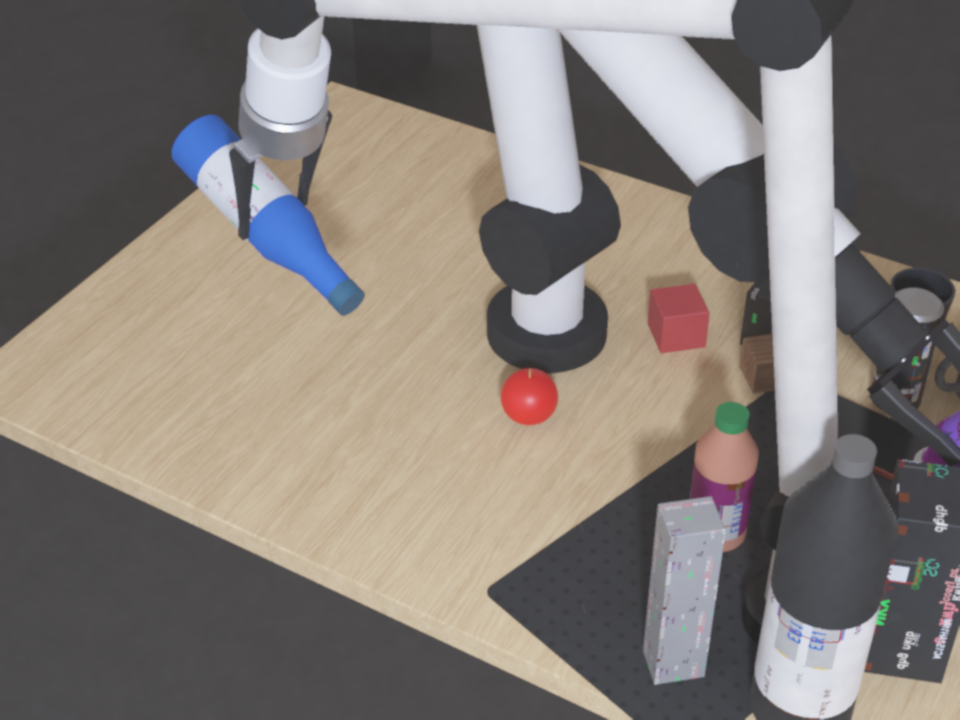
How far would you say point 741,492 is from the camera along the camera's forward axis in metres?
1.448

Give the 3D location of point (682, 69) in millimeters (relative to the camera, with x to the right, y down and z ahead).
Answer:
(177, -253, 1372)

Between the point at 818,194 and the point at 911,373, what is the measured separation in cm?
52.8

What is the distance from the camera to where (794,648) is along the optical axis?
4.128 ft

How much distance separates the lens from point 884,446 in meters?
1.592

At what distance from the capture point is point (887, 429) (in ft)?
5.282

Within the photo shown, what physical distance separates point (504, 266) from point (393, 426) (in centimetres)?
20.2

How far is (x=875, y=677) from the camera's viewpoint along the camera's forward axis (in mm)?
1388

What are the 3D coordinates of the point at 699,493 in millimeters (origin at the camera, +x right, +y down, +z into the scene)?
(204, 124, 1462)

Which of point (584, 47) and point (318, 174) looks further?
point (318, 174)

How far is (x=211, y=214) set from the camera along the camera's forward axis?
1.911 meters

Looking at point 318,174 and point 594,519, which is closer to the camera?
point 594,519

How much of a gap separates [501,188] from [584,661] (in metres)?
0.732

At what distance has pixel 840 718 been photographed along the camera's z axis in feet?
4.320

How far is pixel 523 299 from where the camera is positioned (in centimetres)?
166.9

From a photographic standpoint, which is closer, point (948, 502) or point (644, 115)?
point (948, 502)

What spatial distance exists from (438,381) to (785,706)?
54.8 cm
